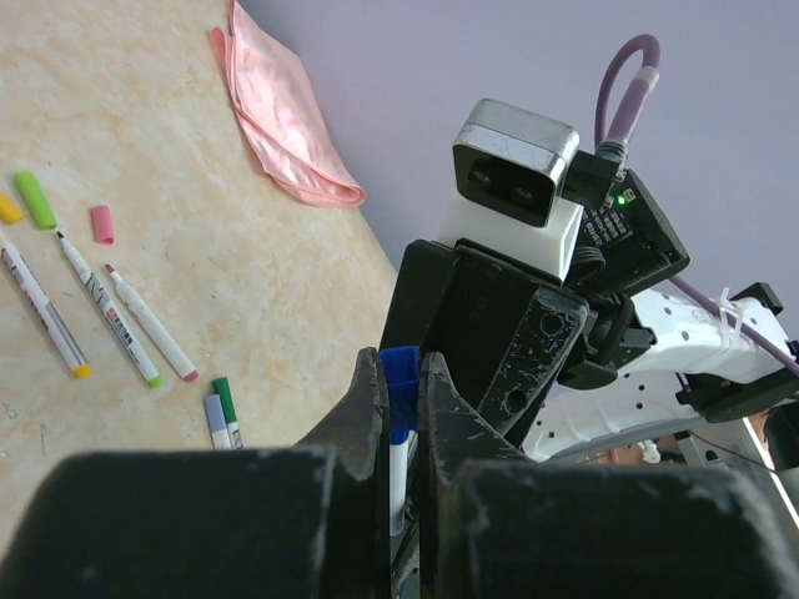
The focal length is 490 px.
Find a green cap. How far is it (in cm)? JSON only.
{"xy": [29, 187], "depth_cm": 34.4}
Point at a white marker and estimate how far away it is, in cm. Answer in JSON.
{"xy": [147, 321], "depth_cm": 38.5}
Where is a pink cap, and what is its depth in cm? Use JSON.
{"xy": [101, 212], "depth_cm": 38.9}
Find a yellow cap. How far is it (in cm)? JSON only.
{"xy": [9, 212], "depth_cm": 32.7}
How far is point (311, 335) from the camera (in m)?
0.576
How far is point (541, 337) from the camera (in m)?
0.189
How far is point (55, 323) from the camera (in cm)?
32.3
